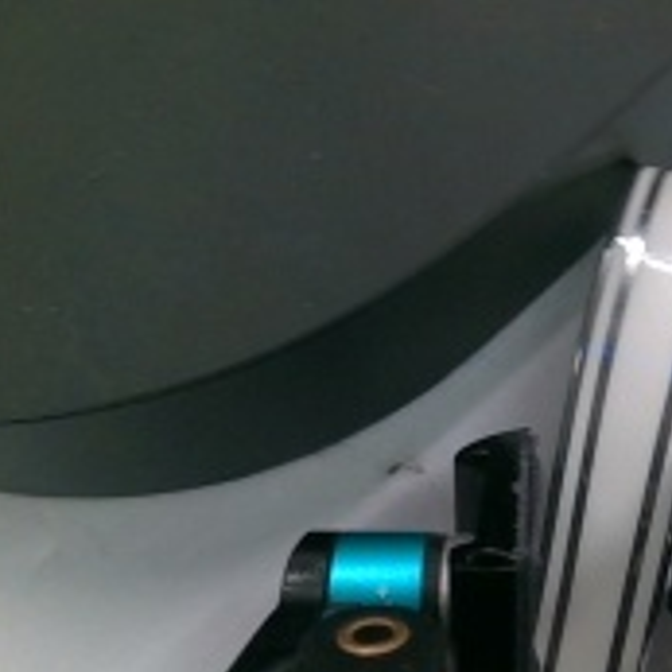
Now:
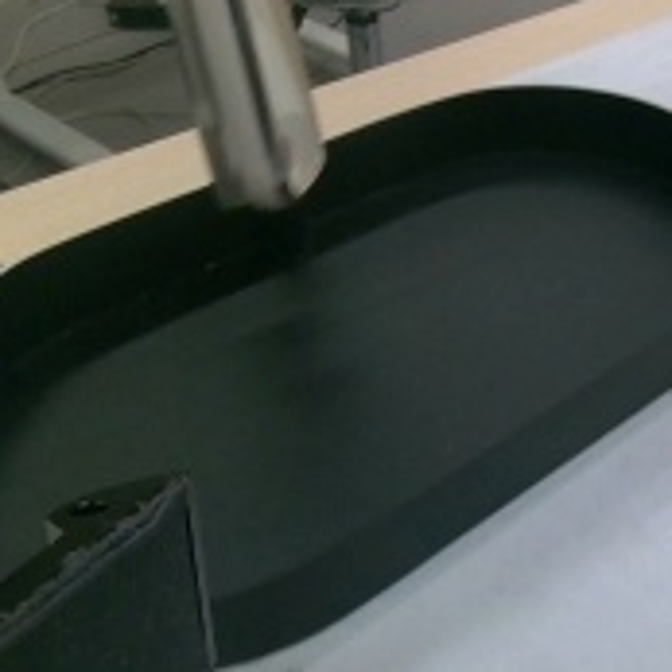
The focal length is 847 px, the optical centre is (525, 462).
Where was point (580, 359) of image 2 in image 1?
out of view
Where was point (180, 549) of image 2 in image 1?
on the gripper
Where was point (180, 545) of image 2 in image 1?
on the gripper
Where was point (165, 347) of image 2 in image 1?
out of view
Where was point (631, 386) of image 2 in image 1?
out of view
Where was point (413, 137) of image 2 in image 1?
out of view
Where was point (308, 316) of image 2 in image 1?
out of view
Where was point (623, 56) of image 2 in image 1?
out of view
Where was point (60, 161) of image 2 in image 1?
out of view
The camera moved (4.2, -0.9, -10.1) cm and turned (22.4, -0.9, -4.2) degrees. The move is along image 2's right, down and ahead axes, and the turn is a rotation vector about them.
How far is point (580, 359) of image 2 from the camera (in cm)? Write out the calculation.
Same point in image 1: out of view, so can't triangulate
Depth by eye ~ 28.5 cm
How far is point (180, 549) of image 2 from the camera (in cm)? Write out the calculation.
Same point in image 1: it moves with the camera, so can't triangulate
Depth by eye ~ 8.7 cm
